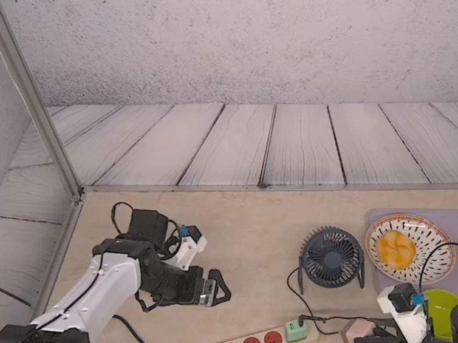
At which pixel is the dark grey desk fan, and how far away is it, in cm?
(336, 244), 97.0 cm
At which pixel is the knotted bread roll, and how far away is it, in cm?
(396, 250), 104.9 cm
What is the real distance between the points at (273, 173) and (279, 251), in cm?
24.4
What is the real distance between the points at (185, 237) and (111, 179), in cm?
52.1
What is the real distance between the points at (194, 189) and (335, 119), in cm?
42.5
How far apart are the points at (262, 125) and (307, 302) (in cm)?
44.1
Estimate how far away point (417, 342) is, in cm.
63.8
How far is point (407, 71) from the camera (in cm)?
101.3
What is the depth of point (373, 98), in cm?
106.2
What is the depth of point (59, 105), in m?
1.08
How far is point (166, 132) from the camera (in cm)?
114.1
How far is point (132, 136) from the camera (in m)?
1.15
